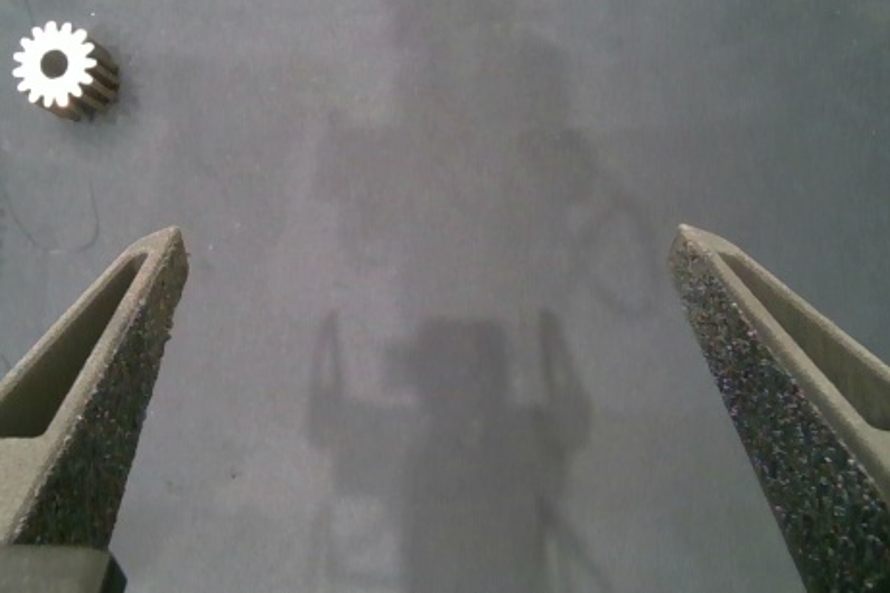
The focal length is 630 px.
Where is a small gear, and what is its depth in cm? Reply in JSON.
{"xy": [66, 70], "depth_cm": 30.0}
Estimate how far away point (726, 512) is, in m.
0.28
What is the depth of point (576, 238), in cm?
29.9
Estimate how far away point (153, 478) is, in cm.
31.1
